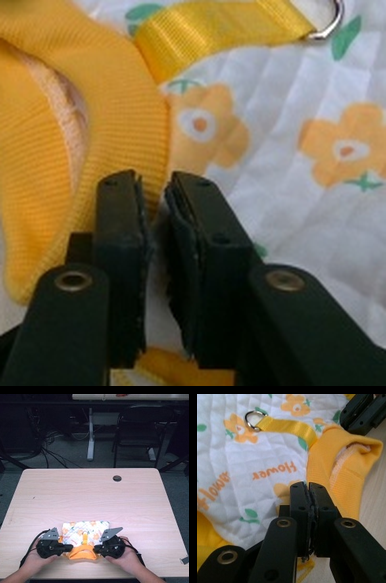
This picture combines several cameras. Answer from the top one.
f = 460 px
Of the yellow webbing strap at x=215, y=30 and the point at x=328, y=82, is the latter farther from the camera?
yes
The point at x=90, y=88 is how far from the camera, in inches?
approximately 3.8 inches
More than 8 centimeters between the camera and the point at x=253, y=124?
yes
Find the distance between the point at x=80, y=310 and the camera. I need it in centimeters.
approximately 6.0 centimeters
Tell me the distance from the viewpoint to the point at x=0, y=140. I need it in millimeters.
approximately 103 millimeters
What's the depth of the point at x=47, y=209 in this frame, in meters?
approximately 0.096 meters
